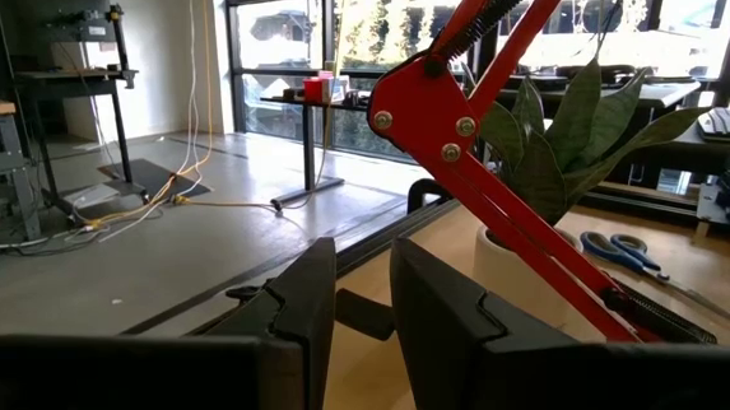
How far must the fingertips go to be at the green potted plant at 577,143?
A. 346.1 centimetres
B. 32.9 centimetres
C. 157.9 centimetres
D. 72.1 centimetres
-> B
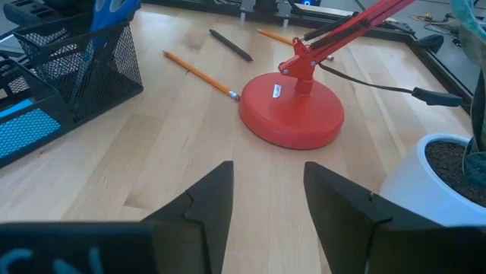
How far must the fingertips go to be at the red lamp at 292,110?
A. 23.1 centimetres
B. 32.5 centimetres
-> A
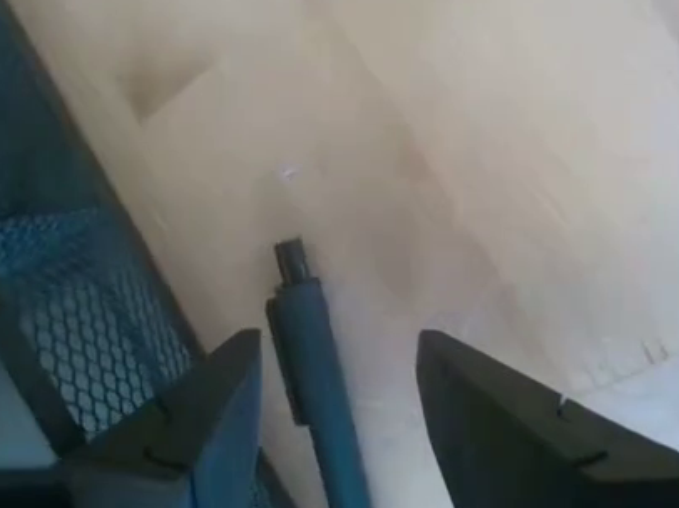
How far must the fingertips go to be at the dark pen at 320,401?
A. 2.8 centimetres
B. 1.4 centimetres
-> B
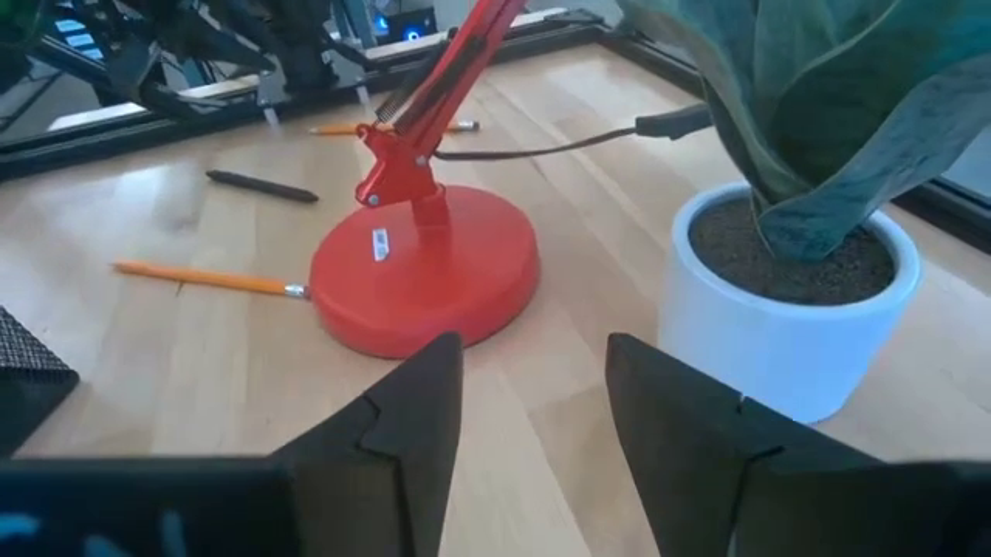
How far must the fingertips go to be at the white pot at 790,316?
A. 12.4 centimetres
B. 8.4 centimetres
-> A
